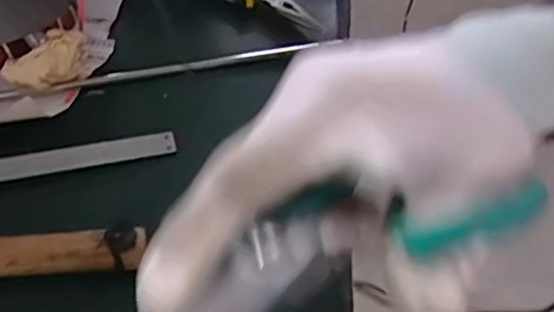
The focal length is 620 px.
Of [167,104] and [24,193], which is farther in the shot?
[167,104]

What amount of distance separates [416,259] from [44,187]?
0.32 meters

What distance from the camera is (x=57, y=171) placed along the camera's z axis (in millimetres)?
419

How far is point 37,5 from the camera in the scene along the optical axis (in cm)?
45.0

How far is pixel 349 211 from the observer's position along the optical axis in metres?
0.22

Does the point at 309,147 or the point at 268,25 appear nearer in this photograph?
the point at 309,147

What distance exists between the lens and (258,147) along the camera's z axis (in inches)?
7.12

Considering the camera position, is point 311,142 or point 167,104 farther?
point 167,104

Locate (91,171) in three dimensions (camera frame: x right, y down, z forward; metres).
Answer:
(-0.128, 0.011, 0.424)

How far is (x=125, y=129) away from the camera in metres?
0.46

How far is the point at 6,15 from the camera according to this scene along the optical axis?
1.460ft

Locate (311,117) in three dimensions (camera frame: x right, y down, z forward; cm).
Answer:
(1.0, -1.1, 18.5)

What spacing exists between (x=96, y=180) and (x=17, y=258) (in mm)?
81

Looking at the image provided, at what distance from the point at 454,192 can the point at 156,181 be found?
28.8 centimetres

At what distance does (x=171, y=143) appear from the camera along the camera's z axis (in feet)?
1.44

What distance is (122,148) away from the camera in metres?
0.43

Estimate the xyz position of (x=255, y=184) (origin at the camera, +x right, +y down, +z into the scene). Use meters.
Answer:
(-0.006, 0.008, 0.177)

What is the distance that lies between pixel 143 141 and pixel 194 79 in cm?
6.8

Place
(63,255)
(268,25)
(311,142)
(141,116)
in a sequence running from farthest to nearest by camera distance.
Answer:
(268,25) > (141,116) > (63,255) > (311,142)

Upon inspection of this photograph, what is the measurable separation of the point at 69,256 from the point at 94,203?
6.2cm

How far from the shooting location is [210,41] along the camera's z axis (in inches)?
20.74

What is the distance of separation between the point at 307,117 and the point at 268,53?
12.19 inches

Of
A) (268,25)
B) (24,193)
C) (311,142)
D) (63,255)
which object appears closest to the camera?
(311,142)
